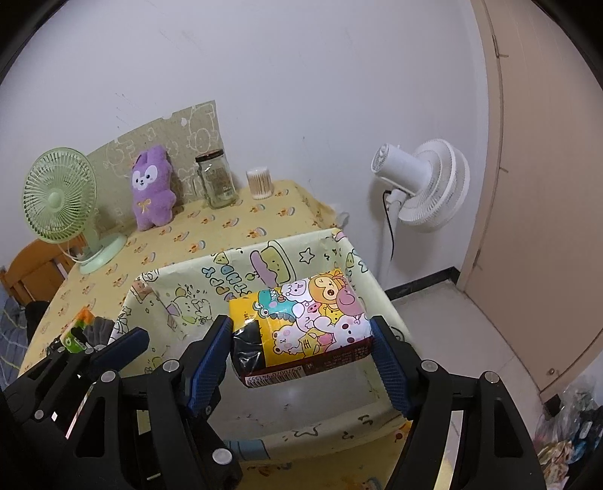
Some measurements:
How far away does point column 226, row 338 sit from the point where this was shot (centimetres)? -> 10.4 centimetres.
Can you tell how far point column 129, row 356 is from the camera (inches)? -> Looks like 4.1 inches.
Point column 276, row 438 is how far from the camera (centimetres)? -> 7.5 centimetres from the camera.
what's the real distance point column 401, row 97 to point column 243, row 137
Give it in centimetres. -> Roughly 52.1 centimetres.
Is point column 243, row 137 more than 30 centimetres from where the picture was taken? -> Yes.
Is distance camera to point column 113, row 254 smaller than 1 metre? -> Yes.
